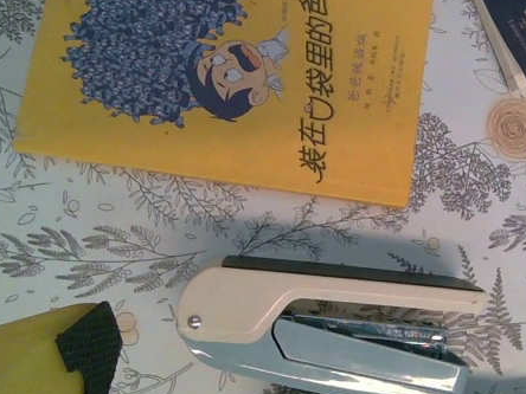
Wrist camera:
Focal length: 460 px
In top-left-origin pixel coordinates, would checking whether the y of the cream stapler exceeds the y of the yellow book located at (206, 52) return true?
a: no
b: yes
b

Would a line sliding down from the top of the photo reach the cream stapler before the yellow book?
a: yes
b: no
b

